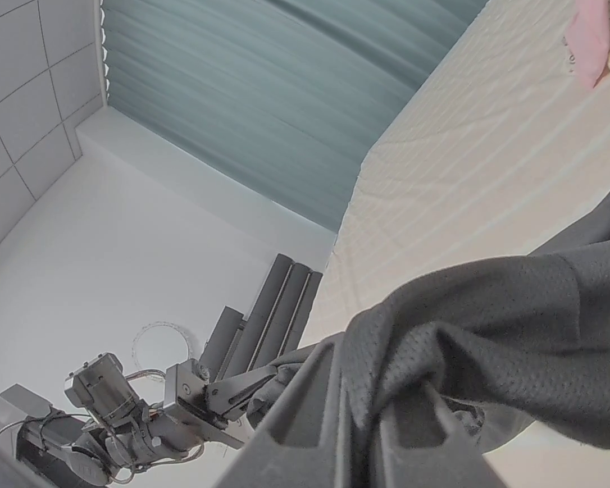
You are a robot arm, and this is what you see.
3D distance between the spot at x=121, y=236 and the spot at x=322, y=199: 6 feet
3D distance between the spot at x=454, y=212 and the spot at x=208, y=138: 8 feet
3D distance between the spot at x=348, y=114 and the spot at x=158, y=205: 6 feet
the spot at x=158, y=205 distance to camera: 9 feet
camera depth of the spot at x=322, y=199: 9 feet
